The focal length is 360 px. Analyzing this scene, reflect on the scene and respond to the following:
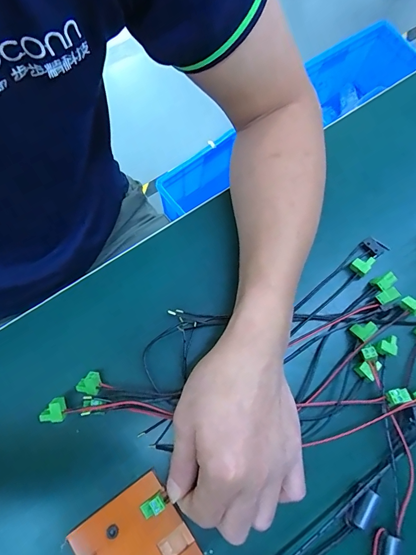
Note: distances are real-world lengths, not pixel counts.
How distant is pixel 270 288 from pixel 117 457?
19.2 centimetres

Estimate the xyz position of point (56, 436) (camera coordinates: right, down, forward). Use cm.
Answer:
(-13.7, 14.3, 32.7)

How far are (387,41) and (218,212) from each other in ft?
3.811

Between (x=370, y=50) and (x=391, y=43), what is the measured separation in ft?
0.271

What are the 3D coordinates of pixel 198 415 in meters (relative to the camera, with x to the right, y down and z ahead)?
(-0.007, 0.094, 0.249)

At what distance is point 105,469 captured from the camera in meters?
0.307

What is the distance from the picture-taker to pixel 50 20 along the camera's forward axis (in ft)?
0.609

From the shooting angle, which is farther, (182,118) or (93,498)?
(182,118)

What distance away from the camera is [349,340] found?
1.102ft

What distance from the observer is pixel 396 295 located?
0.330 m

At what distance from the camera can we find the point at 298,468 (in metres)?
0.272

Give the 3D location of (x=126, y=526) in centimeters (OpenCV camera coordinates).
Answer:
(-6.3, 19.1, 27.8)

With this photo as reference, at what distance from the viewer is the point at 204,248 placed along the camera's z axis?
0.361 m

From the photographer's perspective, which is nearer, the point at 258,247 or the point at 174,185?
the point at 258,247

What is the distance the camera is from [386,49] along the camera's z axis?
44.76 inches

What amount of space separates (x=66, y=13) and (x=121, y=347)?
27.6 centimetres

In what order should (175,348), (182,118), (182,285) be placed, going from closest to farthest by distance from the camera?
1. (175,348)
2. (182,285)
3. (182,118)

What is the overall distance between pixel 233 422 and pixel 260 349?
2.10 inches

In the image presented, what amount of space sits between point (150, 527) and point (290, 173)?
11.84 inches

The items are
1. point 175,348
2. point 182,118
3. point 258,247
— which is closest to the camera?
point 258,247

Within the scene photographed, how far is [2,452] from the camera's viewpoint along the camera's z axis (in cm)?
32.1

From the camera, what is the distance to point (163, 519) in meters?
0.280
